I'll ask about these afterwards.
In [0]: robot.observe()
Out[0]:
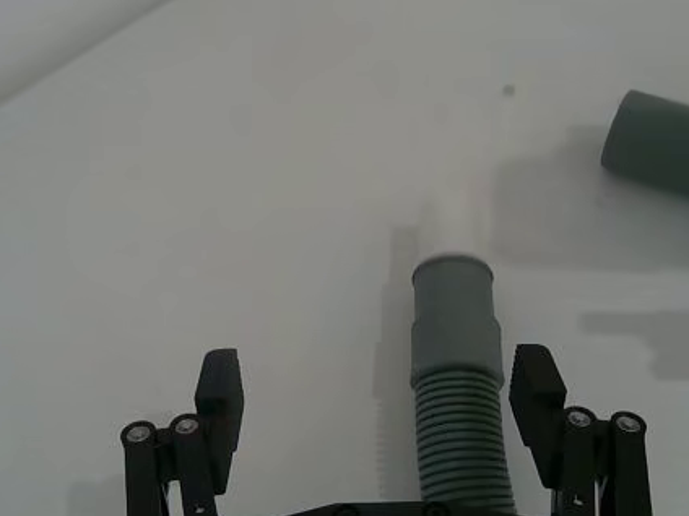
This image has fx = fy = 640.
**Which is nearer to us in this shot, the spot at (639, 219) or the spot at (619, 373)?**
spot at (619, 373)

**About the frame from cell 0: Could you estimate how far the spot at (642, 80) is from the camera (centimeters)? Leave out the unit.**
27.2

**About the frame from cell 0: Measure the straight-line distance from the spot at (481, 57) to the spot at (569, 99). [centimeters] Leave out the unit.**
4.4

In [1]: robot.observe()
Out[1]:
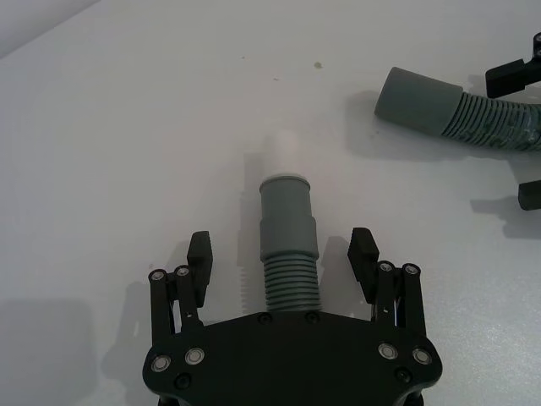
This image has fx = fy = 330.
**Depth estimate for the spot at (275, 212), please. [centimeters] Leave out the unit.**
11.9

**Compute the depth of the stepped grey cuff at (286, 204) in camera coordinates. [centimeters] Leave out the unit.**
11.9

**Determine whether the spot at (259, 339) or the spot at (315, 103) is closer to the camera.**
spot at (259, 339)

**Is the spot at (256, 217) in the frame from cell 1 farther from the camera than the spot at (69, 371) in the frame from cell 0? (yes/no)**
no

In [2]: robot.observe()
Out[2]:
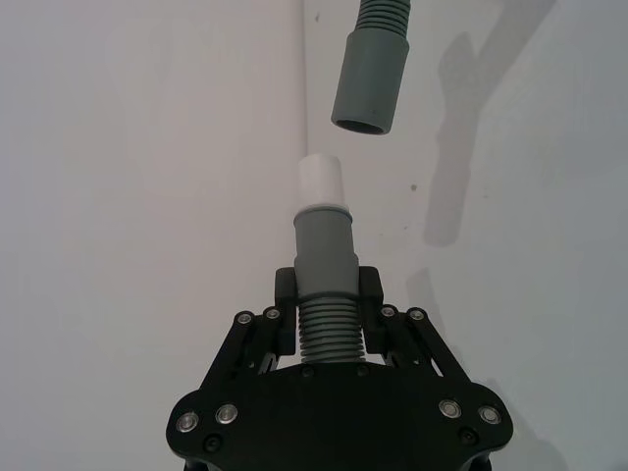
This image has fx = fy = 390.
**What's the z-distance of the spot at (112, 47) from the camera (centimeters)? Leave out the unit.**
36.7

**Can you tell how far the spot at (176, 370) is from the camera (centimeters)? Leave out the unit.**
33.8

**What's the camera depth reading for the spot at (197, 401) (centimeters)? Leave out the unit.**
9.4

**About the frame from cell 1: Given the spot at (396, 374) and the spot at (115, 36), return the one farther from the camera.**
spot at (115, 36)

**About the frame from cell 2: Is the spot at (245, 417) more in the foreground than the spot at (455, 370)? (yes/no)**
yes

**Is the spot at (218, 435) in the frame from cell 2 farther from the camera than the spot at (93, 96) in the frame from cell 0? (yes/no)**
no

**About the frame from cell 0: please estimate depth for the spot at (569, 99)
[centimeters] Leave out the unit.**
26.8

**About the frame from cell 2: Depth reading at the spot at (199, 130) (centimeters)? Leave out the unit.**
38.6

